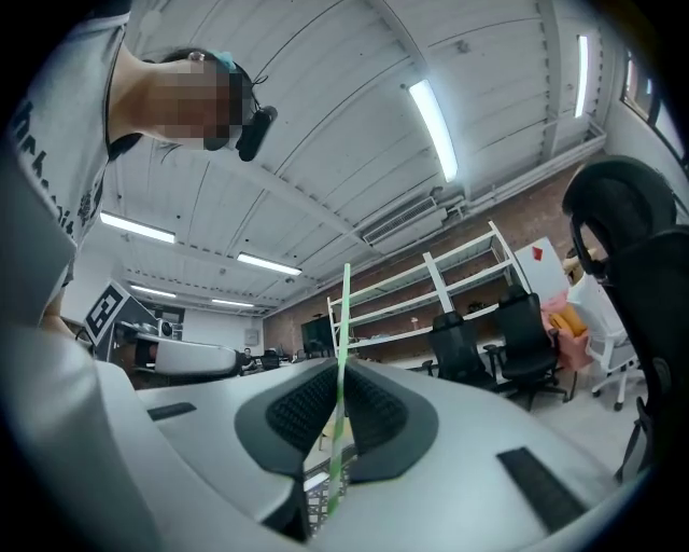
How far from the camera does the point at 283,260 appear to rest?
289.8cm

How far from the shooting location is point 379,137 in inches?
51.41

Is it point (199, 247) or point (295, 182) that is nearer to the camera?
point (295, 182)

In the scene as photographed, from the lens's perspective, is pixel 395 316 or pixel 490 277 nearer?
pixel 490 277

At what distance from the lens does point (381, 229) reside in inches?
90.03

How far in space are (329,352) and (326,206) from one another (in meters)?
2.453

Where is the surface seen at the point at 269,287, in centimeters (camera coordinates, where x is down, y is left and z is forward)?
(32.0, 184.4, 377.0)

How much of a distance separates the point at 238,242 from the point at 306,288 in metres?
2.210

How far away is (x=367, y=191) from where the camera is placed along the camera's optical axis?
6.259 feet

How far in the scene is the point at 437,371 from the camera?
5.914 ft

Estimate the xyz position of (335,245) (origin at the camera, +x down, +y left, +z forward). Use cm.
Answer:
(-47.9, 15.8, 265.3)

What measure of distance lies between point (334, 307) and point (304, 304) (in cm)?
149.6

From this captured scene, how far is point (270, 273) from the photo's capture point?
3220mm

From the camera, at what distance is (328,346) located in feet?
9.448

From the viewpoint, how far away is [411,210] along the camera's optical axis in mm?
2036

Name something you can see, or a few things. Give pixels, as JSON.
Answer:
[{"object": "green straw", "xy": [345, 307]}]

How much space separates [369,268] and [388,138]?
7.134 ft

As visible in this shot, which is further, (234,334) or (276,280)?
(234,334)
